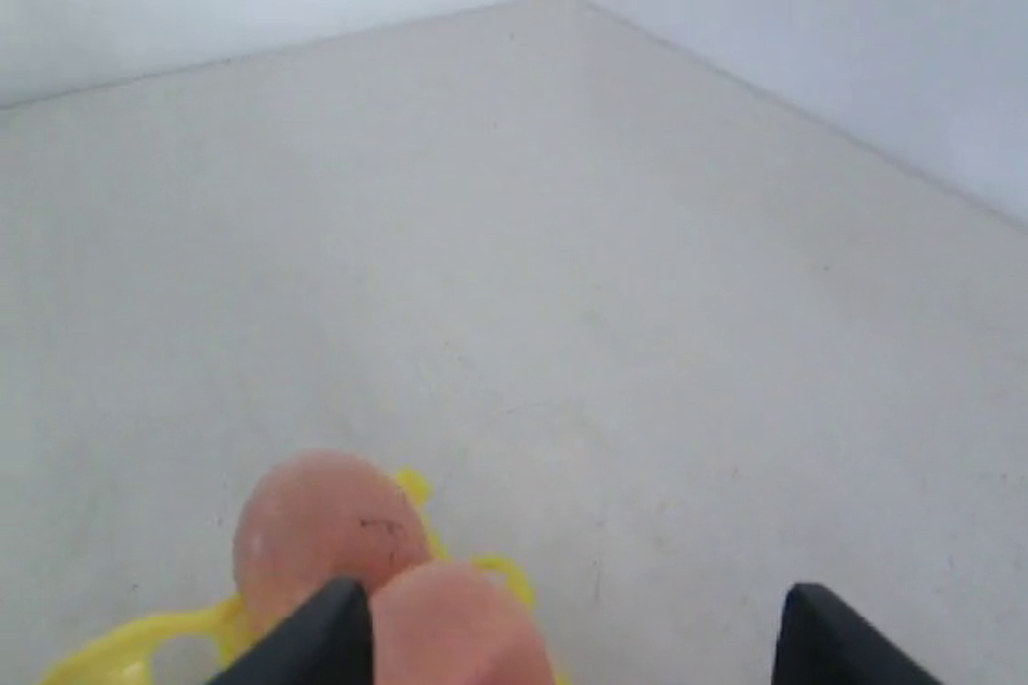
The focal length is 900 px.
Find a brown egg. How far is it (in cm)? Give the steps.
Location: (324, 518)
Endpoints: (233, 560), (406, 497)
Size in pixels = sqrt((406 - 233)**2 + (560 - 497)**2) = 184 px
Actual size ~ 3.9 cm
Distance = focal length * actual size / size in pixels = 900 * 3.9 / 184 = 19.1 cm
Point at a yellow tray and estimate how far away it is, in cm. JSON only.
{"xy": [112, 671], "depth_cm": 20.9}
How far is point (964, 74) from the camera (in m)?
0.40
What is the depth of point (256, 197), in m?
0.45
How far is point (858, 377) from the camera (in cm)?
32.8
